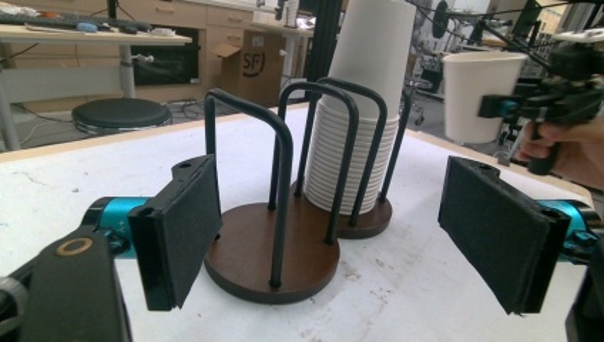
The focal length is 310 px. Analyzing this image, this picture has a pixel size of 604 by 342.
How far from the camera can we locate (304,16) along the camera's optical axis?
8.313 feet

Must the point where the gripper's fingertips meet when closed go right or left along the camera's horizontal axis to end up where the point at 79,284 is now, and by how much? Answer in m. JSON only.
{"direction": "left", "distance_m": 0.046}

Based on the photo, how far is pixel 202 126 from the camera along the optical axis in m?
0.49

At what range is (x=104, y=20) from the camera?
1440 mm

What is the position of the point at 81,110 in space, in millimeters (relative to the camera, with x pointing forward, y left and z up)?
(1049, 754, 207)

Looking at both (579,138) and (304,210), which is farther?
(579,138)

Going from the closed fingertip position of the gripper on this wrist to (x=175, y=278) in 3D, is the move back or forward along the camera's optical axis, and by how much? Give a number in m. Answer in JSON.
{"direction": "back", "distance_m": 0.043}

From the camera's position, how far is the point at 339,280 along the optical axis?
235mm

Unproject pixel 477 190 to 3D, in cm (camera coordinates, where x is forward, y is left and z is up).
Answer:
(8.7, -5.0, -0.5)

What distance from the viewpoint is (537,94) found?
0.34m

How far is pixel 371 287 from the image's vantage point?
0.23m

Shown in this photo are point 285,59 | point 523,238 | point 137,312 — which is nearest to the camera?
point 523,238

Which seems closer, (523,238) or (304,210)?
(523,238)

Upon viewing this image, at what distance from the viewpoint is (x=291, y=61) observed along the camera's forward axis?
7.975ft

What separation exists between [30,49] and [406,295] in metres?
2.33

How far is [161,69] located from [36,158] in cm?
254.5

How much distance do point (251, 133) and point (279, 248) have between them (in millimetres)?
324

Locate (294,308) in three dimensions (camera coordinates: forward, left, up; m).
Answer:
(0.205, 0.005, -0.091)

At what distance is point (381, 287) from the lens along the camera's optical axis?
0.23m

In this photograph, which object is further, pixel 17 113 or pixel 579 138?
pixel 17 113

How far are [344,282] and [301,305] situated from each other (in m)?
0.04

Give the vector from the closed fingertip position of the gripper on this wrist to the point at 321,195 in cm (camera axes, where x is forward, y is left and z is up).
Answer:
(18.0, -0.8, -1.6)

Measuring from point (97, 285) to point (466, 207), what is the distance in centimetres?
9.2

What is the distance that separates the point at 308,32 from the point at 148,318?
2438 millimetres

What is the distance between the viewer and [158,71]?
2.56 m

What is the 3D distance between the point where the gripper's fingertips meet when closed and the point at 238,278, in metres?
0.12

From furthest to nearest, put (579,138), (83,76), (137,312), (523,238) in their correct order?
(83,76) → (579,138) → (137,312) → (523,238)
